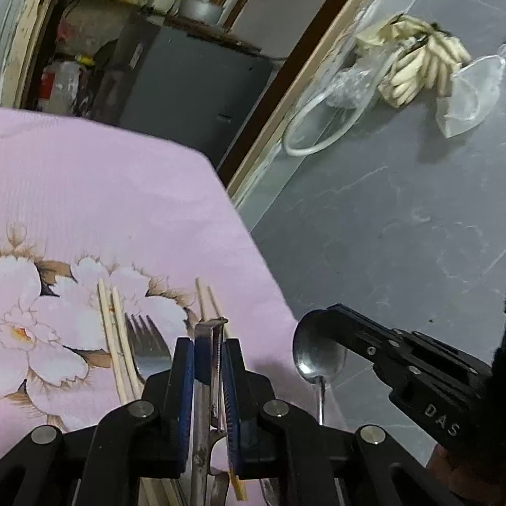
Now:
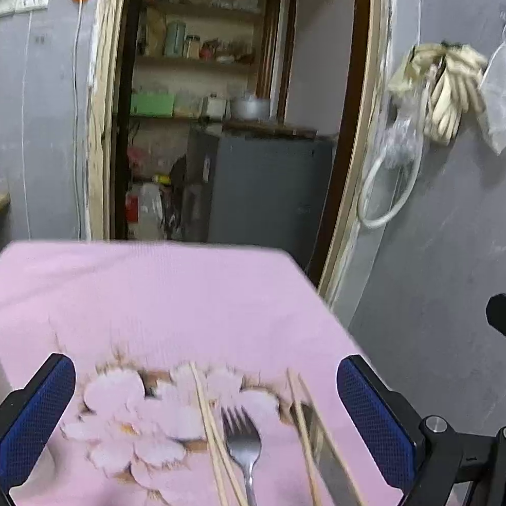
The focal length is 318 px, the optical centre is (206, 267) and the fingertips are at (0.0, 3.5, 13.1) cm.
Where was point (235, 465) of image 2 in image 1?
[142, 385]
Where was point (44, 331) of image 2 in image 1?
out of view
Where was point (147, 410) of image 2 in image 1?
[43, 311]
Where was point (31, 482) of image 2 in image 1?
out of view
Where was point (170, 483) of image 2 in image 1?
[71, 406]
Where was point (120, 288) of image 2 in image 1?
[24, 160]
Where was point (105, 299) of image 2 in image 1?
[6, 171]
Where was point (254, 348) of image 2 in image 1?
[164, 250]
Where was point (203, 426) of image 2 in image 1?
[104, 334]
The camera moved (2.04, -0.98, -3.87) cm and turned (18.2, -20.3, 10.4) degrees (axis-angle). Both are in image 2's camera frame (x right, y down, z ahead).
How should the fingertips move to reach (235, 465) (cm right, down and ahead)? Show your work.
Match in image 1: (142, 385)
Lens distortion: too large to triangulate
Depth by eye ≈ 19.5 cm
Right of the camera ≈ 2.1 cm
Down from the camera ≈ 14.2 cm
Offset = (right, down, depth) - fingertips = (2.1, 14.2, 19.5) - (0.0, 3.5, 13.1) = (2.1, 10.7, 6.4) cm
Between the fingers? no
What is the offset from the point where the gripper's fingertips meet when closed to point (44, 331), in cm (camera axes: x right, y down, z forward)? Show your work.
Match in image 1: out of view, so can't triangulate
Depth by eye ≈ 28.9 cm
Right of the camera ≈ -16.5 cm
Down from the camera ≈ 6.6 cm
Offset = (right, down, depth) - fingertips = (-16.5, 6.6, 28.9) - (0.0, 3.5, 13.1) = (-16.5, 3.1, 15.8) cm
Between the fingers? no
